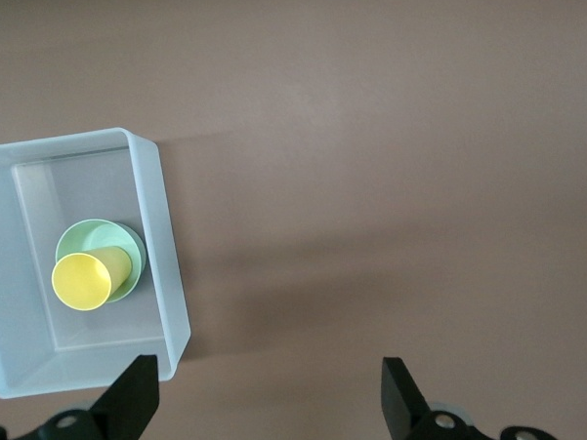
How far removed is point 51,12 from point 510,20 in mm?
624

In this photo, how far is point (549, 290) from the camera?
553 millimetres

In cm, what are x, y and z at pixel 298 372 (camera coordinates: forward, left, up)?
(58.4, -0.7, -23.6)

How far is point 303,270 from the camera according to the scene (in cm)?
56.0

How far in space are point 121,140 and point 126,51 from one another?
0.441 feet

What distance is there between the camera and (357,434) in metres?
0.597

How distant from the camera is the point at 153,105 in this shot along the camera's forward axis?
53.2cm

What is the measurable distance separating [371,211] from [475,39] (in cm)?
27.0

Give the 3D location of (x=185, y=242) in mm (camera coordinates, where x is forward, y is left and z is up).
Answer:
(561, 160, -33)

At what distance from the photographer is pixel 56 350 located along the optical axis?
0.587 meters

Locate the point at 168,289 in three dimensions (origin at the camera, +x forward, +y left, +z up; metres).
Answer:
(0.500, 0.165, -0.092)

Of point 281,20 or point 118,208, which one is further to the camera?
point 118,208

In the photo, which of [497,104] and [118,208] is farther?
[118,208]

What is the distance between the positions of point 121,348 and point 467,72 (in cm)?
64.1

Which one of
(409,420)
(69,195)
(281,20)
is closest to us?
(409,420)

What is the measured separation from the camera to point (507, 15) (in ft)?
1.639

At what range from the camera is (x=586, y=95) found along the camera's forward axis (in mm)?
511

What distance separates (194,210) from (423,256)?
0.340 m

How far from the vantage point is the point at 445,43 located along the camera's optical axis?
0.507m

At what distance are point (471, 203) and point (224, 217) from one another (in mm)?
356

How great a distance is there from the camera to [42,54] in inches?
20.74

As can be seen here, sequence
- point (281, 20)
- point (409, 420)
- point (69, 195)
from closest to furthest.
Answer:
point (409, 420)
point (281, 20)
point (69, 195)
